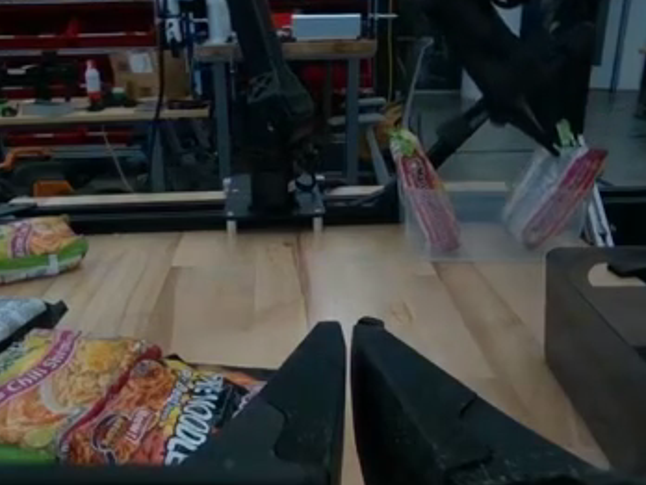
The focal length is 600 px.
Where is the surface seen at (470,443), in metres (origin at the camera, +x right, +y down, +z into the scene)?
(0.015, 0.021, 0.063)

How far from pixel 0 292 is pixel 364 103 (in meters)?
2.490

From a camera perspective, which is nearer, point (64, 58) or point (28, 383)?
point (28, 383)

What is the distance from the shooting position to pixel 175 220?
76.1 cm

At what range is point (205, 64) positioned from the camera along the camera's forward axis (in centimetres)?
266.0

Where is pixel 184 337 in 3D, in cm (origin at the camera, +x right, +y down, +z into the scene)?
(-11.7, 8.0, 50.5)

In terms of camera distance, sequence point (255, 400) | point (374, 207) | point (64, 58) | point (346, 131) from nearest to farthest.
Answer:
point (255, 400), point (374, 207), point (346, 131), point (64, 58)

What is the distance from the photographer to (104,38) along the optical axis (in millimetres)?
3344

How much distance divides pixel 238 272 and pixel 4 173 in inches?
88.43

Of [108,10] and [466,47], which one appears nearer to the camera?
[466,47]

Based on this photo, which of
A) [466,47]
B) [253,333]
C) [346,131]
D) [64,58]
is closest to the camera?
[253,333]

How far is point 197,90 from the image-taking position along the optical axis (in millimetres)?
2835

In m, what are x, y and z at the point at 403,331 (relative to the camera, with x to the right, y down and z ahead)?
(0.068, 0.075, 0.510)

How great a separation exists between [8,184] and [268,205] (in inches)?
79.38

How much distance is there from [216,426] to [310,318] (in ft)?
0.675

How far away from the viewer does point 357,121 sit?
8.952 ft

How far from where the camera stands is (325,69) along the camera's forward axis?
2.744 m

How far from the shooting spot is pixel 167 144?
9.829 ft

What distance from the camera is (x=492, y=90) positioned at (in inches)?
24.35

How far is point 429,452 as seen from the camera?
65mm

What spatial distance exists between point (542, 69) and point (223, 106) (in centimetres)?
209.7

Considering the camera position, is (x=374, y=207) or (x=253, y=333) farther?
(x=374, y=207)
